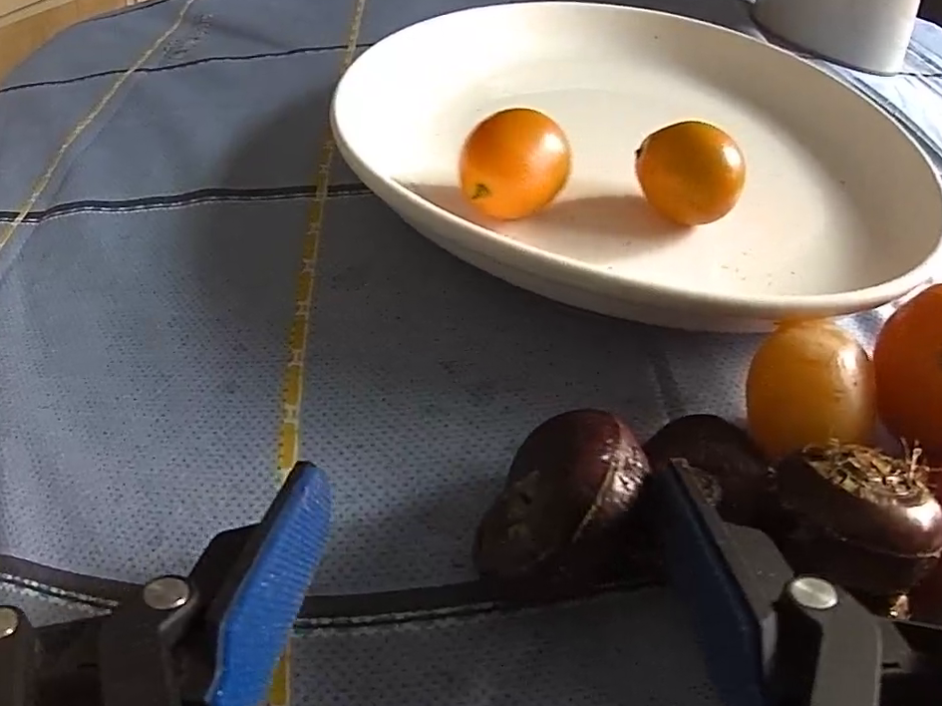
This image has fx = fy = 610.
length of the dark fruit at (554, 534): 0.04 m
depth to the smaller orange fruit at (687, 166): 0.19 m
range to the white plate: 0.22 m
